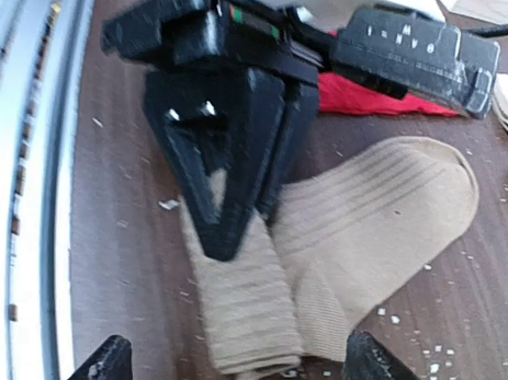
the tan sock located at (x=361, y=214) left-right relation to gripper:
right
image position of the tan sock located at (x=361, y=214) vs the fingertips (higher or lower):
higher
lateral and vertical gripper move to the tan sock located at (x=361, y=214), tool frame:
7.2 cm to the right; 2.5 cm down
